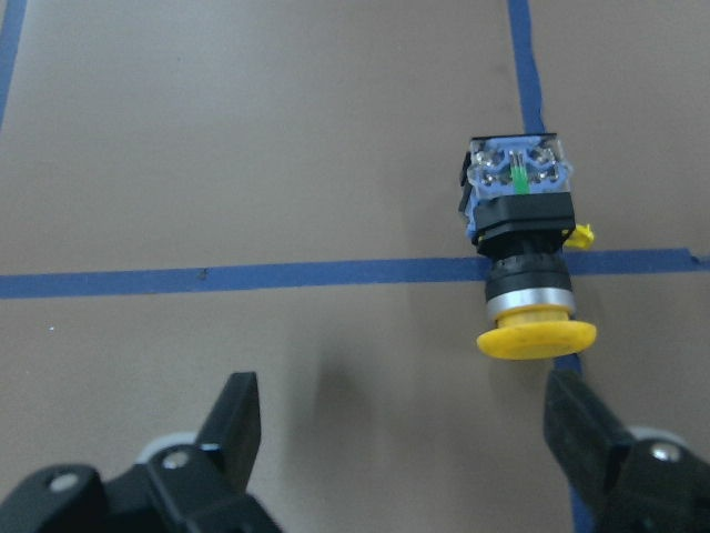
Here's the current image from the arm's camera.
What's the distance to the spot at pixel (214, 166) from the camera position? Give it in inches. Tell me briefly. 8.6 inches.
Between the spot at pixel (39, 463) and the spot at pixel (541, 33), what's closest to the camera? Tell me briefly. The closer one is the spot at pixel (39, 463).
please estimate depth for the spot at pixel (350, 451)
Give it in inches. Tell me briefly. 7.2 inches from the camera.
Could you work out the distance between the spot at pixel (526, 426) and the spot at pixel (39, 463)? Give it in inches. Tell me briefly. Close to 6.9 inches.
